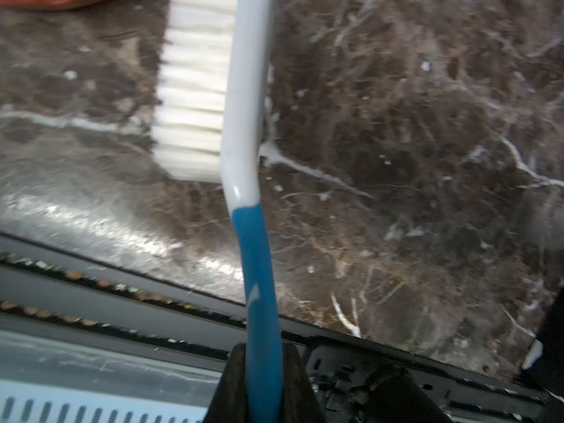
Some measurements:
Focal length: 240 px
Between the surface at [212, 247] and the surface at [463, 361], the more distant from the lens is the surface at [463, 361].
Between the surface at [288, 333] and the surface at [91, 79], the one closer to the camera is the surface at [91, 79].
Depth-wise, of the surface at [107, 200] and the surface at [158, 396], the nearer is the surface at [107, 200].
